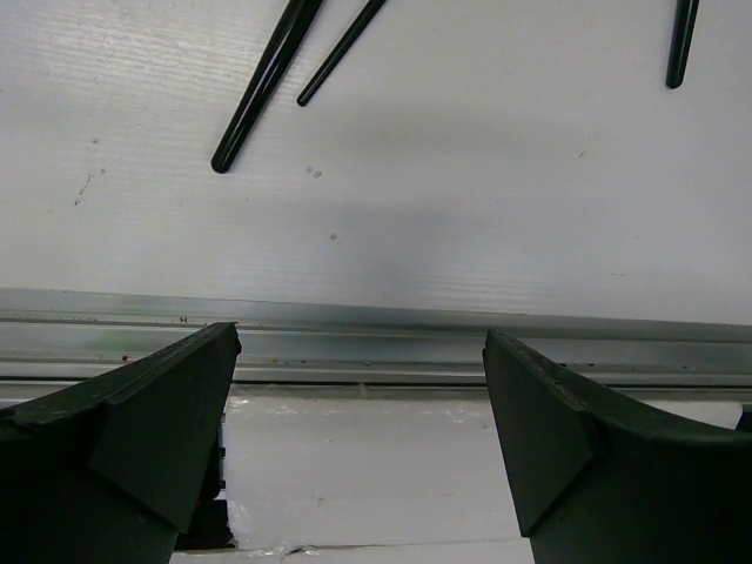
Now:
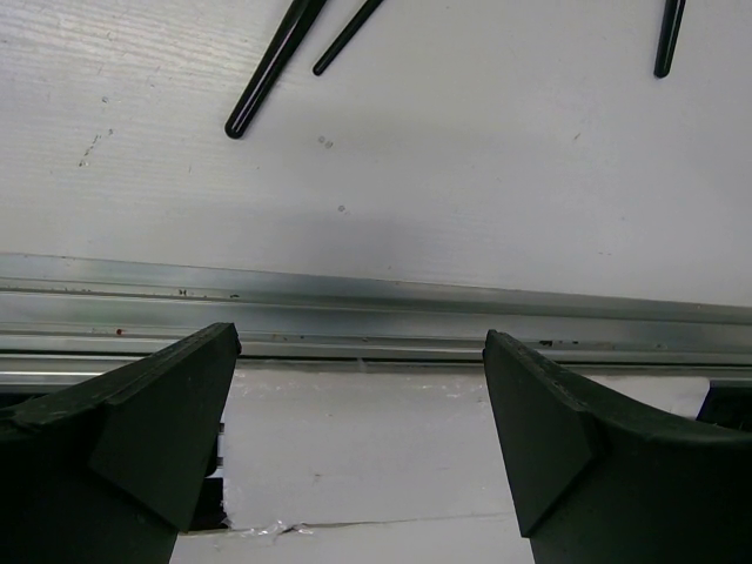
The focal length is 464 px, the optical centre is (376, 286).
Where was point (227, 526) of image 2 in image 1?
[234, 546]
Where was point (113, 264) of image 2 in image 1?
[113, 297]
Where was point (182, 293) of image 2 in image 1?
[183, 320]
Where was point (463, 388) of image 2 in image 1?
[467, 413]
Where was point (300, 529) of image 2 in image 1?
[307, 550]
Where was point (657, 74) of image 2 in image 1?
[669, 85]
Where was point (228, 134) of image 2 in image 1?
[214, 169]
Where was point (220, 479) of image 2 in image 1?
[224, 502]
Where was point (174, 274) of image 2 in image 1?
[172, 304]
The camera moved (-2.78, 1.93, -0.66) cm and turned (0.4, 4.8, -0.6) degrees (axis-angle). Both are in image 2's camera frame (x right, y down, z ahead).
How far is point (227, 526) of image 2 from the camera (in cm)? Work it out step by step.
In image 1: (234, 546)
Lens distortion: small
With the camera's turn undone = (234, 546) rotated by (-0.4, -4.8, 0.6) degrees = (187, 556)
Disparity in x = 187 − 227 = -40 px
Pixels from centre = 187 − 376 = -189 px
Depth = (focal length × move right − pixels from centre × move ahead) / disparity = (464 × (-2.78) − (-189) × (-0.66)) / (-40) = (-1289.92 − 124.74) / (-40) = -1414.66 / (-40) = 35.4 cm
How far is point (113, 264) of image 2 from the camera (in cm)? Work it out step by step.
In image 1: (113, 297)
Lens distortion: small
With the camera's turn undone = (113, 297) rotated by (-0.4, -4.8, 0.6) degrees = (59, 298)
Disparity in x = 59 − 113 = -54 px
Pixels from centre = 59 − 376 = -317 px
Depth = (focal length × move right − pixels from centre × move ahead) / disparity = (464 × (-2.78) − (-317) × (-0.66)) / (-54) = (-1289.92 − 209.22) / (-54) = -1499.14 / (-54) = 27.8 cm
